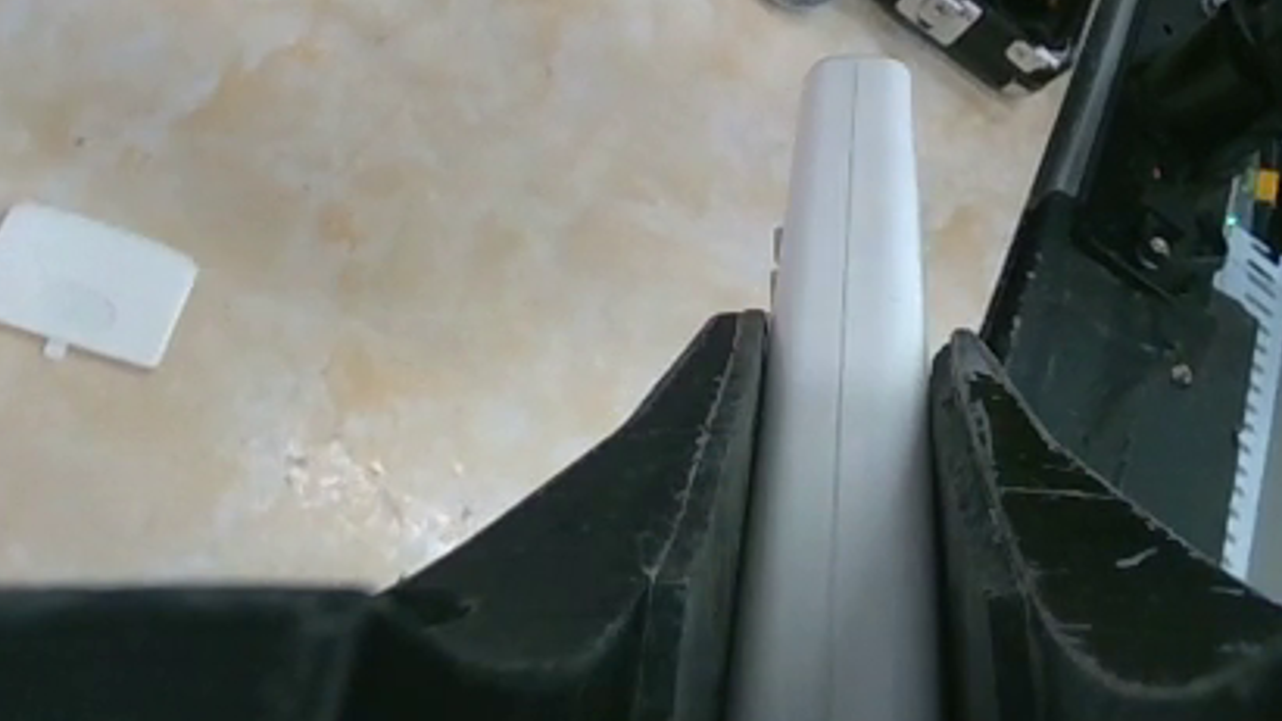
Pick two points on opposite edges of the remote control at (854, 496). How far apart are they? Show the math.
Actual size ≈ 1.5 cm
Endpoints: (753, 498), (927, 495)
Size in pixels = sqrt((927 - 753)^2 + (498 - 495)^2) = 174 px
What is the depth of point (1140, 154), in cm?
59.4
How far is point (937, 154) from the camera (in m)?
0.547
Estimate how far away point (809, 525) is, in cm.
10.9
